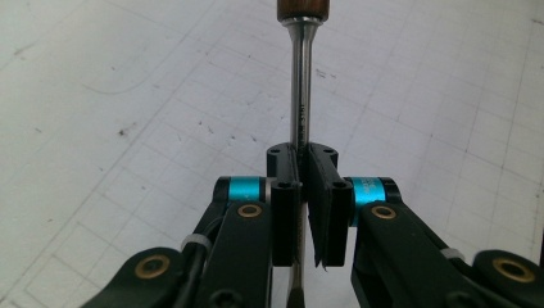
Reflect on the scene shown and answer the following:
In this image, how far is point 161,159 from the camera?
0.589 ft

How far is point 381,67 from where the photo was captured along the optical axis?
8.37 inches

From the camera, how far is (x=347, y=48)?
0.721 feet

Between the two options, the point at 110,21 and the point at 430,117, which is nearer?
the point at 430,117

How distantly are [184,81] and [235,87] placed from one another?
39mm

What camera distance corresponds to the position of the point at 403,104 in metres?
0.199

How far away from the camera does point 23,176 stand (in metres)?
0.174

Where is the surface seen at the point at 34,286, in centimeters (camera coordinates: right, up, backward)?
(-12.8, -7.1, -14.9)

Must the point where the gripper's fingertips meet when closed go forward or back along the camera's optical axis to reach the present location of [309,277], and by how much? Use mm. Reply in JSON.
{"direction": "forward", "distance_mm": 37}

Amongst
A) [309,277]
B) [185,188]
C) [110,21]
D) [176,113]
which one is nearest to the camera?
[309,277]

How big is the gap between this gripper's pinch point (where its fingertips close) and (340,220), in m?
0.046

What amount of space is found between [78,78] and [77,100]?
0.065ft

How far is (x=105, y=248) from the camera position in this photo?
0.515 feet

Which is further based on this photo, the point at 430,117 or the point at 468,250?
the point at 430,117

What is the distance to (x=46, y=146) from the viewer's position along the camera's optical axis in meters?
0.182

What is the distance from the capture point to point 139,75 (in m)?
0.207

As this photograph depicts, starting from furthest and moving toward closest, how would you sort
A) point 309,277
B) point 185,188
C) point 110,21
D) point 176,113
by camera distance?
point 110,21 > point 176,113 > point 185,188 > point 309,277

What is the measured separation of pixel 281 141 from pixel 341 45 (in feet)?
0.325

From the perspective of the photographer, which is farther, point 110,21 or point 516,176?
point 110,21

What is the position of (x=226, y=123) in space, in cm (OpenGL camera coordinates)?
(-3.1, 2.1, -19.1)

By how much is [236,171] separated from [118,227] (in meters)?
0.076

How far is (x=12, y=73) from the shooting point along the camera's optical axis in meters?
0.206

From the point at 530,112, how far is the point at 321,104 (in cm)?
15.0

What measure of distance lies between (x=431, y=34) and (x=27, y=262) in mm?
320

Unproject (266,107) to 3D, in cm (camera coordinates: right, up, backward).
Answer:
(-0.4, 3.3, -19.6)

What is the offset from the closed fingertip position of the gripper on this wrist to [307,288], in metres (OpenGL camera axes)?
(0.009, -0.064, -0.035)

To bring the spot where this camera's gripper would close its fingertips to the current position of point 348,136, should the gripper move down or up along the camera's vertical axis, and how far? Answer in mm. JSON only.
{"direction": "up", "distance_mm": 19}
